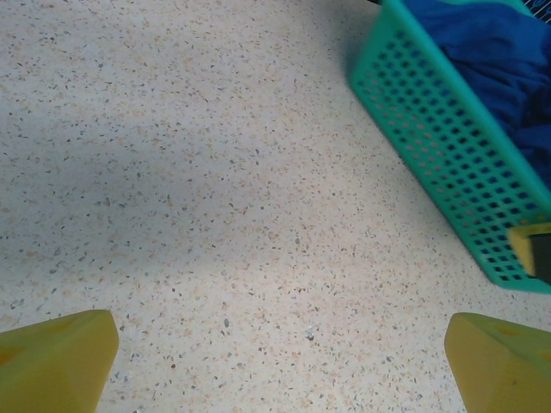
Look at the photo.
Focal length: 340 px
Q1. In the frame, which way do you look from the basket at (480, 182) to find the blue cloth at (498, 46): down or up?
A1. up

Q2. If the blue cloth at (498, 46) is moved to line up with the still gripper, must that move be to the right? Write 1 for yes and 0 for no.
A2. 0

Q3. Say the robot moves its gripper 45 centimeters forward in the direction it's pointing. Would the fingertips end up past where they'd be level with the blue cloth at (498, 46)? Write 1 for yes and 0 for no.
A3. 1

Q4. With the gripper fixed, is moving the basket at (480, 182) to the right what it would take to align them? Write 1 for yes and 0 for no.
A4. 0

